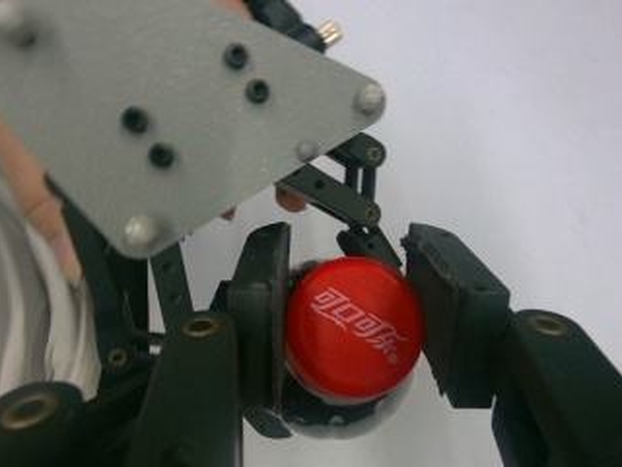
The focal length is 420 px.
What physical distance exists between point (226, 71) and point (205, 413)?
52 millimetres

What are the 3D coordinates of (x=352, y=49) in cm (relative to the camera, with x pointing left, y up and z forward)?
(-3.4, 14.7, 33.7)

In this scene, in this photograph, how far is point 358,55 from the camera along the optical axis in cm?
33.6

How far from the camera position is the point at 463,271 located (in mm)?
100

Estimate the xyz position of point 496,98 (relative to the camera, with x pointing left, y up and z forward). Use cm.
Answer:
(-14.5, 10.6, 32.9)

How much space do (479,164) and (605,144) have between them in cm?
10.2

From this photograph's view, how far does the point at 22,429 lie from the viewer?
2.57 inches

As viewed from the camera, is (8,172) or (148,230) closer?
(148,230)

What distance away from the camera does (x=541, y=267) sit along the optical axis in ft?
0.963

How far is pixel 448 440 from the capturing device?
0.262 metres

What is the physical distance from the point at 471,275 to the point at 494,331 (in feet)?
0.045

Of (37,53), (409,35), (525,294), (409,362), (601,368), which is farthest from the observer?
(409,35)

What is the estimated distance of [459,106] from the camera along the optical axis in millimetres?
326

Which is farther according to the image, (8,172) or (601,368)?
(8,172)

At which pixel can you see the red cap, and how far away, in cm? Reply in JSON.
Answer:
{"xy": [352, 325], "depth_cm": 10.4}

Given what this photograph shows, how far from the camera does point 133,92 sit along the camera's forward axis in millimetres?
60

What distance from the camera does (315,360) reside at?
102 mm

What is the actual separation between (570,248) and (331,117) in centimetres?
29.2
